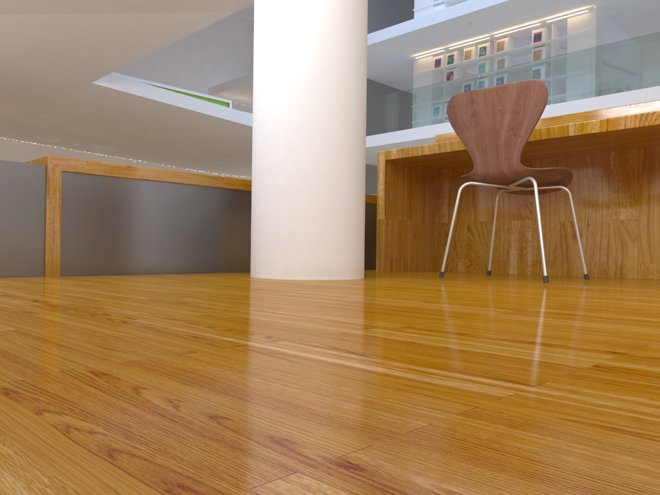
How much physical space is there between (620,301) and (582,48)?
9.67 metres

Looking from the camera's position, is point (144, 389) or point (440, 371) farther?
point (440, 371)

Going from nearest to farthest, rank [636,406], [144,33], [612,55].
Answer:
[636,406], [144,33], [612,55]

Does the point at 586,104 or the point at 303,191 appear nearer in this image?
the point at 303,191

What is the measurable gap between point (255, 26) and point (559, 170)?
121 cm

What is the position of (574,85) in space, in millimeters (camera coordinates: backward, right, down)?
(-8506, 3640, -2412)

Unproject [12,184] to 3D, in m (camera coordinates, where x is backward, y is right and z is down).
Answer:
(-1.86, -1.03, -0.21)

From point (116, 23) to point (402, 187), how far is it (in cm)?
508

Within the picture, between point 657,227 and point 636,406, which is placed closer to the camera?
point 636,406

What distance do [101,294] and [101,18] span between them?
242 inches

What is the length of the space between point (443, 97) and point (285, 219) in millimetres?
8814

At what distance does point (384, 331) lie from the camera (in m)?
0.71

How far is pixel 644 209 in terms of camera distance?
2.42m

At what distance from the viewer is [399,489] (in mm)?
241

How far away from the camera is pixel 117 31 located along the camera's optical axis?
22.1 ft

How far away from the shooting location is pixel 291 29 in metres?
1.96

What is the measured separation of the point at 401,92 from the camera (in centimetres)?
1076

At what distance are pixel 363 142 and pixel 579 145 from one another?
95 cm

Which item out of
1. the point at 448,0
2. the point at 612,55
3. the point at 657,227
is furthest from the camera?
the point at 448,0

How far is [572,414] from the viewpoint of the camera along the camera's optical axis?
36 cm

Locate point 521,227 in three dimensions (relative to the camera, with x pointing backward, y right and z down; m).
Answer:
(-2.80, 0.94, -0.10)

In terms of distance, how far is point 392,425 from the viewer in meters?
0.33

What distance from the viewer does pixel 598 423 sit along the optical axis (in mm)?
339
